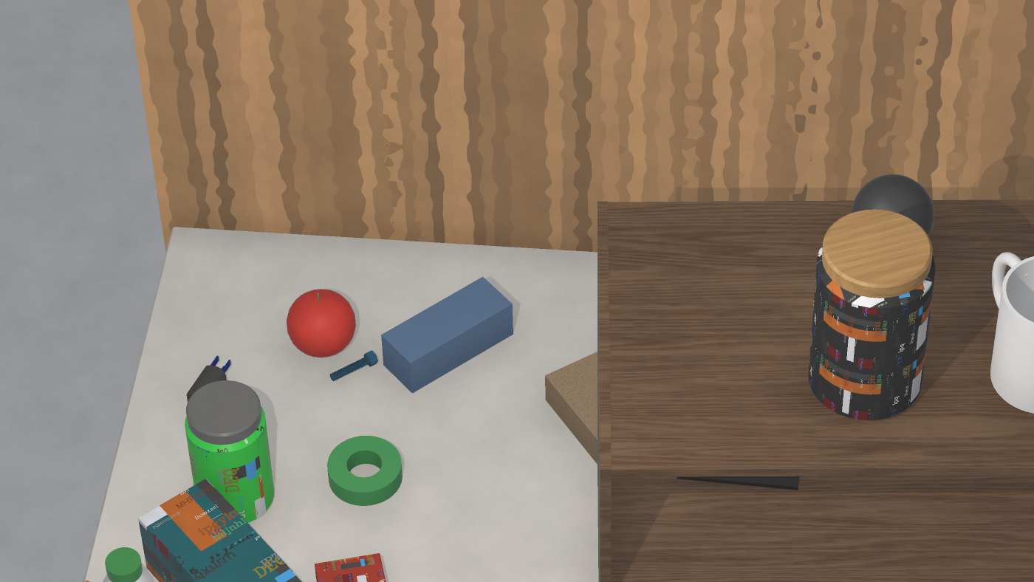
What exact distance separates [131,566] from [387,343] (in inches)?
15.42

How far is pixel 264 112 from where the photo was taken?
9.397ft

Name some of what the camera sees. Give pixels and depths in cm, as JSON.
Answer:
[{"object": "jar", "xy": [871, 315], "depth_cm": 225.7}]

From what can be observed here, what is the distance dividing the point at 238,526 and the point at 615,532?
35.2 cm

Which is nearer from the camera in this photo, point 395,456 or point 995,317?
point 995,317

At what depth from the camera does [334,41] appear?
279.0 cm

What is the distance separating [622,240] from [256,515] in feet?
1.525

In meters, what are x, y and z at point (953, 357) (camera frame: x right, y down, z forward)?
(0.343, 0.052, 2.394)

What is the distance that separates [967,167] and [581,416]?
0.429 metres

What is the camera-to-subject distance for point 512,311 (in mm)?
2859

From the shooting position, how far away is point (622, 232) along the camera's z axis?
2495 millimetres

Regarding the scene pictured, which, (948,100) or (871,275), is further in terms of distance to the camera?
(948,100)

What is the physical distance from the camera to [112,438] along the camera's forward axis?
3652mm

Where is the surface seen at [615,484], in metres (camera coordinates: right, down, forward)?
(0.082, 0.161, 2.527)

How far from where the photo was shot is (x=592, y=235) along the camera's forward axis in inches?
115.73

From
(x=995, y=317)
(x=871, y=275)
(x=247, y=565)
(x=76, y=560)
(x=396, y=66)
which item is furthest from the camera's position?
(x=76, y=560)

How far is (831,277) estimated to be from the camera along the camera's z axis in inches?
89.04

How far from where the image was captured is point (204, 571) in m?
2.604
